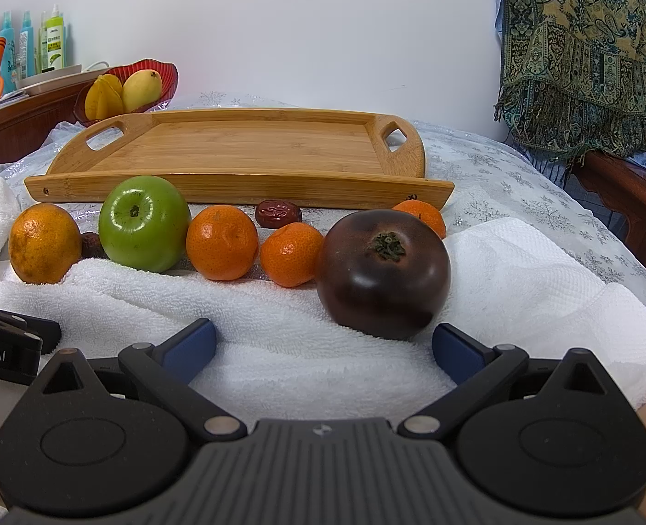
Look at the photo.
how far is the spot at (x=188, y=123) from the spot at (x=497, y=83) in real life
Report lengths in inches. Answer: 26.5 inches
So how far away from us is the towel at (x=258, y=318) in this picture? Report lengths in inches. Answer: 5.8 inches
distance from the dark tomato-like fruit at (x=382, y=273) to the towel at (x=258, y=318)? Report lengths in inches. Answer: 2.3 inches
In this picture, how far from the camera is the tray at (x=245, y=153)? Report lengths in inches. Answer: 12.5 inches
Along the viewing direction, how far away is the dark tomato-like fruit at (x=382, y=273)? Report lengths in inches. Answer: 5.5 inches
Calculate the distance from the spot at (x=559, y=52) to the spot at (x=397, y=86). Report lengths in inches. Answer: 14.8 inches
